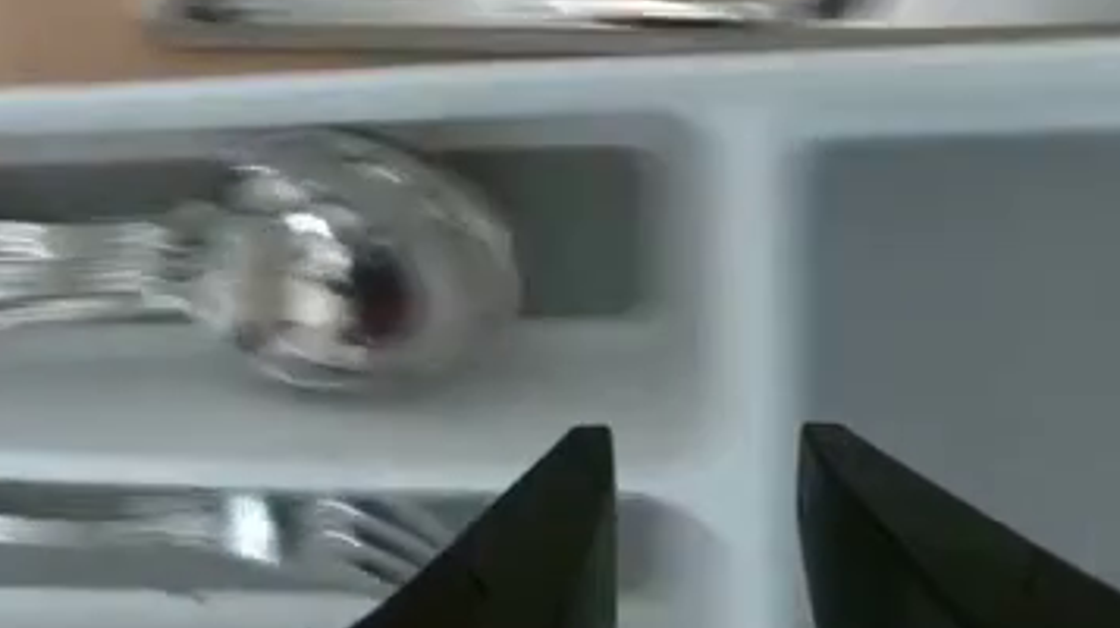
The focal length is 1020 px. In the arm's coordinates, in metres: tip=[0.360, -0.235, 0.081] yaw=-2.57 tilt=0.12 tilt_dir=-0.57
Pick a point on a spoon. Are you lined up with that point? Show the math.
Spoon: pixel (330, 277)
Where the gripper would land: (678, 290)
Offset right in the picture ≈ -0.054 m
Offset up in the picture ≈ 0.008 m
Picture right, in the arm's axes = (cos(yaw), sin(yaw)) = (cos(-2.57), sin(-2.57)) = (-0.841, -0.541)
Picture up, in the arm's axes = (-sin(yaw), cos(yaw)) = (0.541, -0.841)
Move = offset right · picture right + offset up · picture up = -0.054 · (-0.841, -0.541) + 0.008 · (0.541, -0.841) = (0.050, 0.022) m
Target = tip + move = (0.360, -0.235) + (0.050, 0.022) = (0.410, -0.213) m
Distance to move = √(0.050² + 0.022²) = 0.055 m
Lined up (within 0.02 m)? 0.055 ≥ 0.02, so no
